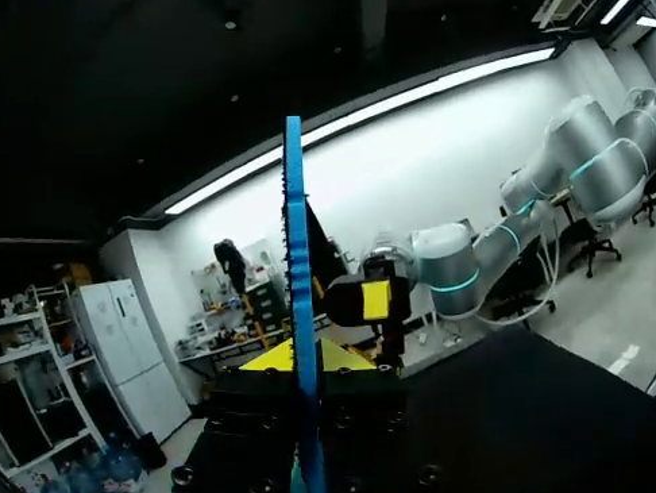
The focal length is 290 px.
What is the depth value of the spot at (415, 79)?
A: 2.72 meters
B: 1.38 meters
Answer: A
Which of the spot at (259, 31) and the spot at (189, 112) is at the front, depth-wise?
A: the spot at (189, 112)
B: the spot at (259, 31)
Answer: B
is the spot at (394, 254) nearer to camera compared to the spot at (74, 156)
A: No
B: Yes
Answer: B
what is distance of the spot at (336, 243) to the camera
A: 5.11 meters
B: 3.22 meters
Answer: B
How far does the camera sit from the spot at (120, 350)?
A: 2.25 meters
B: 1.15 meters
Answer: A
